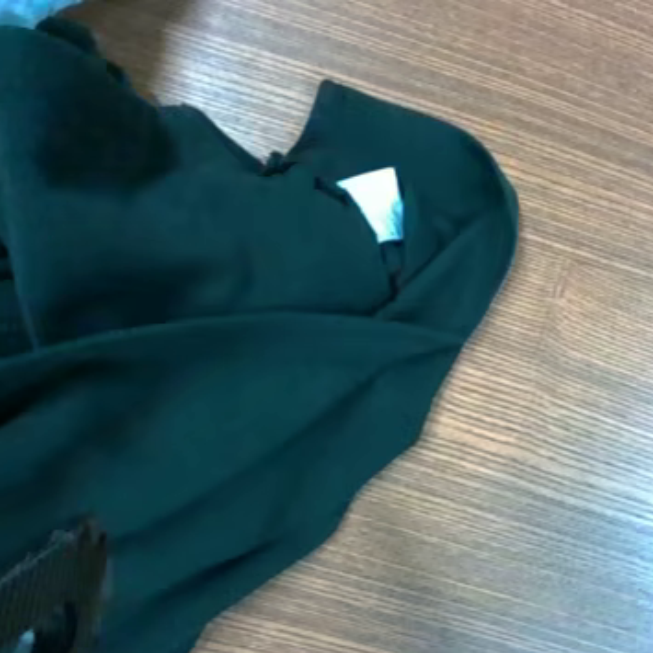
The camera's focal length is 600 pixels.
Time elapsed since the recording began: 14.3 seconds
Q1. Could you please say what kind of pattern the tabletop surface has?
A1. A streaky wood grain

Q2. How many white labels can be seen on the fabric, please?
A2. One

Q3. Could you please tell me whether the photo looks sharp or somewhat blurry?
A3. The photo looks somewhat soft and blurry.

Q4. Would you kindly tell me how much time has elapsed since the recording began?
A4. 14.3 seconds

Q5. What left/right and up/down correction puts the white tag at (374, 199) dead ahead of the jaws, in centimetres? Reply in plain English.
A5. Slide 1.0 cm left and 1.7 cm up.

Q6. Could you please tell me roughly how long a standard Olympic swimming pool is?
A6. 50 metres

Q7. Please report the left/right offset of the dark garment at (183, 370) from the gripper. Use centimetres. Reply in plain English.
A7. Looks like 6.7 cm left.

